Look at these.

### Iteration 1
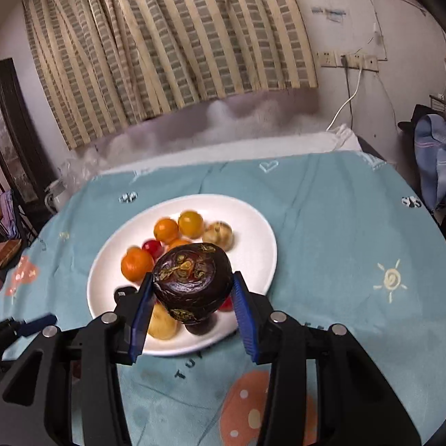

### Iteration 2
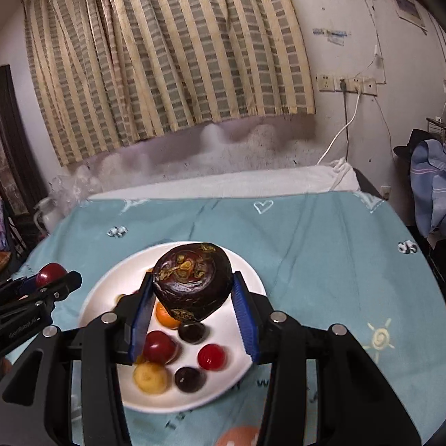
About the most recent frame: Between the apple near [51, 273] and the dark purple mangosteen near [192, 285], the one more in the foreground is the dark purple mangosteen.
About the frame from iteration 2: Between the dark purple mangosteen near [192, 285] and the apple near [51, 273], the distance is 162 mm.
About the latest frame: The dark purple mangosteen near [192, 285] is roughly 44 mm across.
